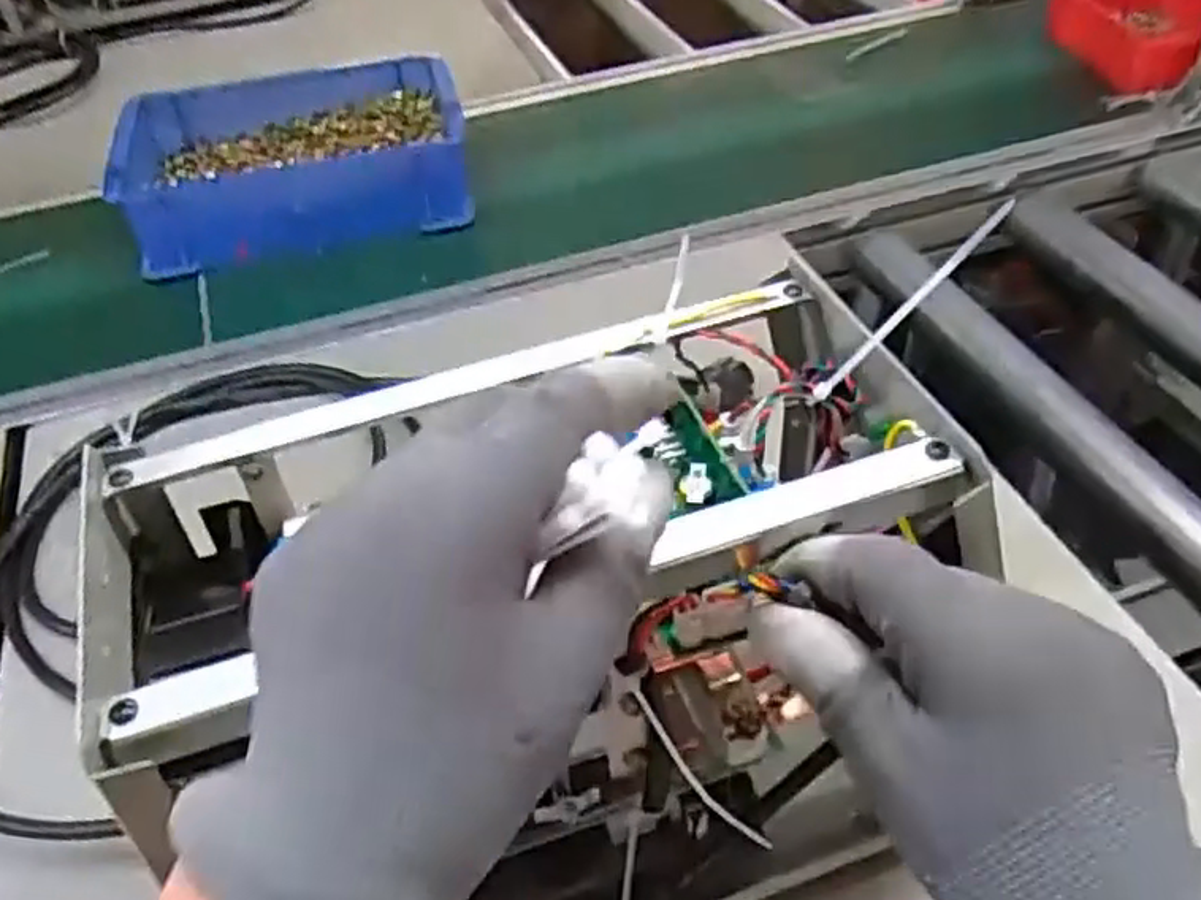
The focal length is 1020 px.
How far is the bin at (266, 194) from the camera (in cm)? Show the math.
Opposite edges: (104, 194), (464, 140)
Real span ≈ 32.7 cm
Span in pixels = √((464 - 104)² + (194 - 140)²) = 364 px
Distance = focal length · real span / span in pixels = 1020 · 32.7 / 364 = 91.6 cm
